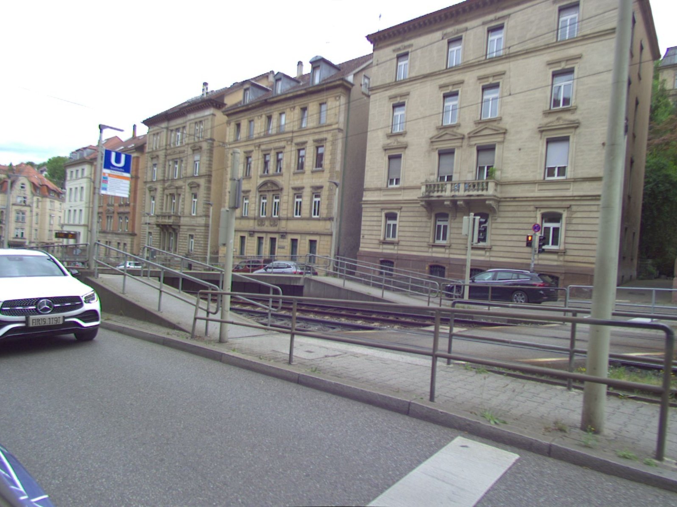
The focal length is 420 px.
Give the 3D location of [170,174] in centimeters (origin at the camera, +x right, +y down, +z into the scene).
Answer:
(-1889, -866, 4742)

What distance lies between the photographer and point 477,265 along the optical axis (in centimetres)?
2318

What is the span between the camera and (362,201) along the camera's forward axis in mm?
28833

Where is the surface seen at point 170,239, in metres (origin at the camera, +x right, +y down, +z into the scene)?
(-18.87, -1.56, 47.58)

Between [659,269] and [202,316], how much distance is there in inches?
1342

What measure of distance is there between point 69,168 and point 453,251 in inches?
2753

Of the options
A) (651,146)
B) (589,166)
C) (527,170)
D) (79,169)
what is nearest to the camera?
(589,166)

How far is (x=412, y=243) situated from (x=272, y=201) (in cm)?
1418

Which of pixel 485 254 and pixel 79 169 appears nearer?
pixel 485 254

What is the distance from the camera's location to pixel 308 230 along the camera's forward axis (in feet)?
106

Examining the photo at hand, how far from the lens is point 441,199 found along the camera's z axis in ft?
77.8

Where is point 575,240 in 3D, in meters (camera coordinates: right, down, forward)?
(11.33, -0.63, 20.16)

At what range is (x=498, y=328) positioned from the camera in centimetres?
988

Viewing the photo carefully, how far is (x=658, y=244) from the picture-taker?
30036 millimetres

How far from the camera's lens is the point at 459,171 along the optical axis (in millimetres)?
24276

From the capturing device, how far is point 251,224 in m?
36.8

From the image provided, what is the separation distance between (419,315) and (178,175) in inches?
1575

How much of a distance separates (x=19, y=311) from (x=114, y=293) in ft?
7.62

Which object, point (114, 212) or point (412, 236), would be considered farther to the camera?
point (114, 212)

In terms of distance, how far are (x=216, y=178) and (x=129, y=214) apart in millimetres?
18299

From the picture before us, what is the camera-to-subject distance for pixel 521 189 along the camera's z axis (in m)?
21.9

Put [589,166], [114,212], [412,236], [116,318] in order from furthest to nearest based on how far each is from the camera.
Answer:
[114,212] → [412,236] → [589,166] → [116,318]

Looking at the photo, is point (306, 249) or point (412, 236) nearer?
point (412, 236)
